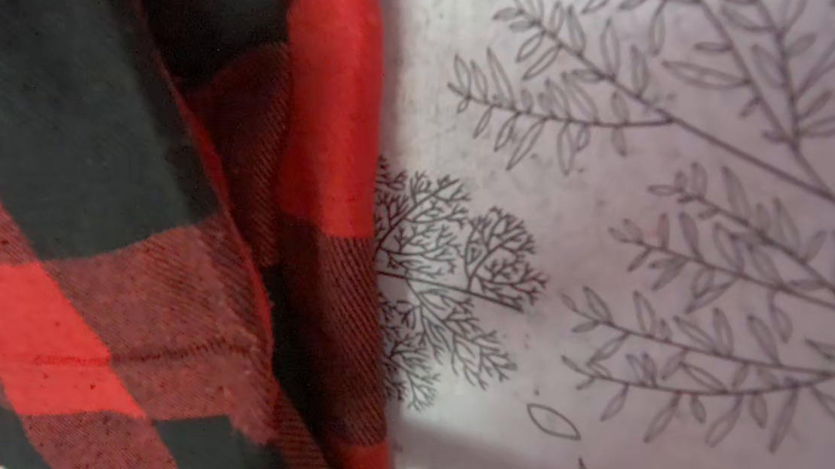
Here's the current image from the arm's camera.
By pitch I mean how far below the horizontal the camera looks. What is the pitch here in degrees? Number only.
63
